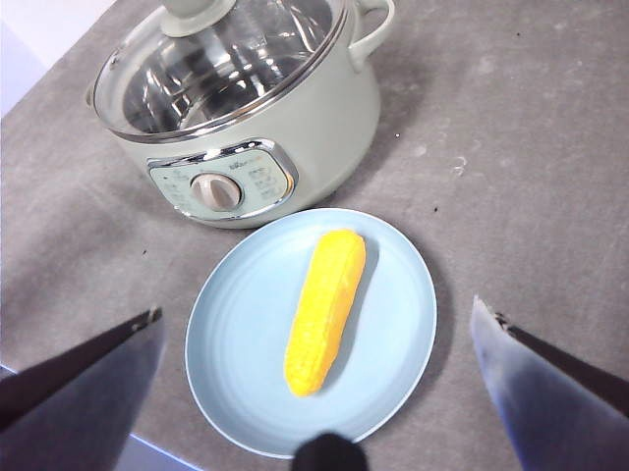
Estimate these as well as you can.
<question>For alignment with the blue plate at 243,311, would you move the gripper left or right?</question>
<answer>Left</answer>
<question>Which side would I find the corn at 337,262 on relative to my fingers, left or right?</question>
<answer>Right</answer>
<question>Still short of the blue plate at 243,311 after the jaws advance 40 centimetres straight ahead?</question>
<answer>No</answer>
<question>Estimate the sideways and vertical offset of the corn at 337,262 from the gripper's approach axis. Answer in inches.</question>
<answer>Right 0.5 inches; down 2.8 inches</answer>
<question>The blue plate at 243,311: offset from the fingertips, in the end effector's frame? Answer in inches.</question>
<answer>Left 2.6 inches; down 5.0 inches; forward 8.4 inches</answer>
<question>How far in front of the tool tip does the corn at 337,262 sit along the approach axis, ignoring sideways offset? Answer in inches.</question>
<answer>7.6 inches</answer>
